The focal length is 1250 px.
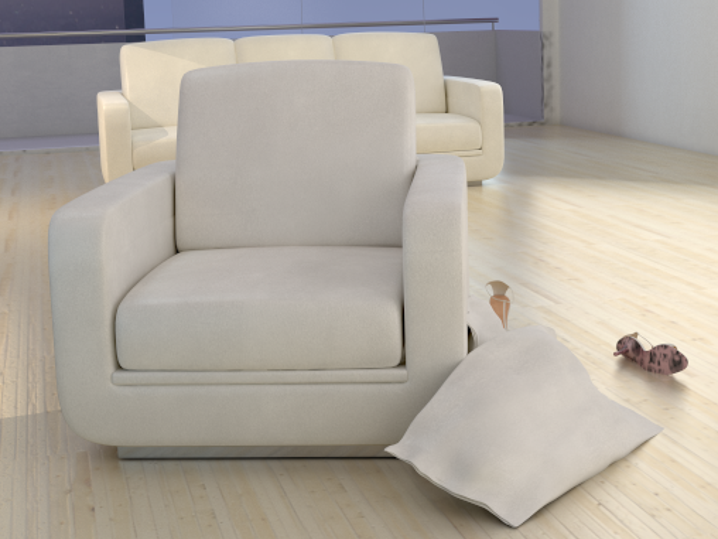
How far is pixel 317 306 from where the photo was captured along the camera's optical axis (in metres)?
2.74

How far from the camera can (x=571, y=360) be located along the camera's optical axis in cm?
288

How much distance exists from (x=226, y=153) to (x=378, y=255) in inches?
20.0

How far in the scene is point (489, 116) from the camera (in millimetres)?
6868

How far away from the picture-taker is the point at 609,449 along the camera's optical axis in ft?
8.91

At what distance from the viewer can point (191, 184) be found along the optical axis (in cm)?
329

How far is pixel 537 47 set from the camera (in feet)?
33.5

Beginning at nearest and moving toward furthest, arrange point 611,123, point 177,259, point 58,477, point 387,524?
1. point 387,524
2. point 58,477
3. point 177,259
4. point 611,123

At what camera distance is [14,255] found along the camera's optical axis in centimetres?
539

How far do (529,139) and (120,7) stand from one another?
8479 millimetres

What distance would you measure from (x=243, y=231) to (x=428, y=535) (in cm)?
114

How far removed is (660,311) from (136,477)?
1.94 meters

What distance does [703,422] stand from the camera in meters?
2.97

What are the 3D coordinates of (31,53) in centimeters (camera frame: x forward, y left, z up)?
(1029, 268, 178)

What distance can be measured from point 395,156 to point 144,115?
3.96 m

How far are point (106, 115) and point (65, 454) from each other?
369cm

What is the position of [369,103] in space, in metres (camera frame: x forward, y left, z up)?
(3.28, -0.03, 0.44)

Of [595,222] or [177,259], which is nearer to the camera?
[177,259]

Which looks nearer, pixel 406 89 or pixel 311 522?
pixel 311 522

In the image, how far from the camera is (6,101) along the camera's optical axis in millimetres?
10312

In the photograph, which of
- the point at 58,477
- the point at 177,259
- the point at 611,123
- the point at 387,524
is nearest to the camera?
the point at 387,524

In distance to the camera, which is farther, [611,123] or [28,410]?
[611,123]

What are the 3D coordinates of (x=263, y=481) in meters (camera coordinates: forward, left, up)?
(2.72, 0.20, -0.45)
